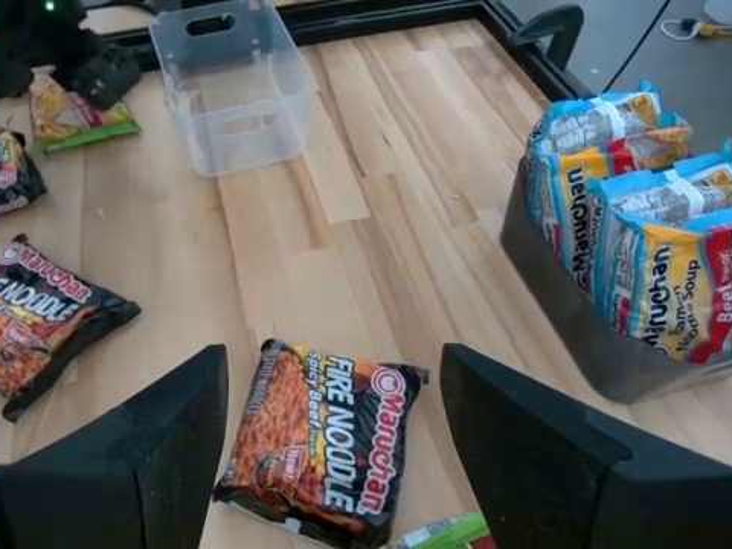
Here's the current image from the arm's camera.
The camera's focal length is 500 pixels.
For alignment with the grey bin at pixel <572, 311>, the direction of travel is right.
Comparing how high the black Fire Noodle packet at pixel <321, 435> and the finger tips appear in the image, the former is lower.
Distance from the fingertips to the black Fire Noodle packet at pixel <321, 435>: 22.3 centimeters.
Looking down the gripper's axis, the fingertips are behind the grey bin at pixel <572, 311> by 24.0 centimeters.
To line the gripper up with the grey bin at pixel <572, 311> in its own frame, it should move 19.7 centimeters to the right and 9.7 centimeters down.
